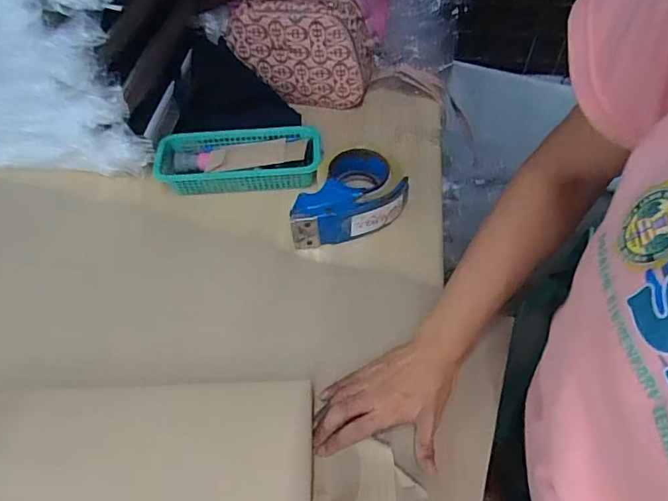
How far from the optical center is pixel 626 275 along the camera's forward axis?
0.23 meters

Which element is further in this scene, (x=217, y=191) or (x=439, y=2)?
(x=439, y=2)

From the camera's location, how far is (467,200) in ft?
2.91

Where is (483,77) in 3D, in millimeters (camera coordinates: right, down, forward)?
(306, -354, 1035)

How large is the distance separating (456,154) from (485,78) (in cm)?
27.0

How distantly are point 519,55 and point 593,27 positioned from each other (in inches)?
31.64

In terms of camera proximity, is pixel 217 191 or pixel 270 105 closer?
pixel 217 191

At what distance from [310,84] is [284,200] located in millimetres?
204

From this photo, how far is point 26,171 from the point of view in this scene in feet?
2.47

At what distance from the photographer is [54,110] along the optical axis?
644mm

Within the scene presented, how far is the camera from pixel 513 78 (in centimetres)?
104.8

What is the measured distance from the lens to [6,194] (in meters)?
0.72

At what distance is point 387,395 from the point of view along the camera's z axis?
0.49 metres

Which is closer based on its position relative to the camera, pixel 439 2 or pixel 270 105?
pixel 270 105

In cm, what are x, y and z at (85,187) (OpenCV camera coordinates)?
(-36.8, -9.3, 73.8)

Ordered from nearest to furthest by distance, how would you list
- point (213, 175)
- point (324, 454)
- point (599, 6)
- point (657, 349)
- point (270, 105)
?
point (657, 349)
point (599, 6)
point (324, 454)
point (213, 175)
point (270, 105)

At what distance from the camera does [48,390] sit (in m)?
0.51

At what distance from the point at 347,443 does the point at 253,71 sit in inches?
22.73

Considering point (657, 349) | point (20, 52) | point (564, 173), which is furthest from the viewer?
point (20, 52)

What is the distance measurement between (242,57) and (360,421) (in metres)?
0.57

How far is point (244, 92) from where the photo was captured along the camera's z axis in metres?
0.81

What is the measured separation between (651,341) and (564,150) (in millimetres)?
220

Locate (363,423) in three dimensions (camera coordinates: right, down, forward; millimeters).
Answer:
(29, 170, 490)
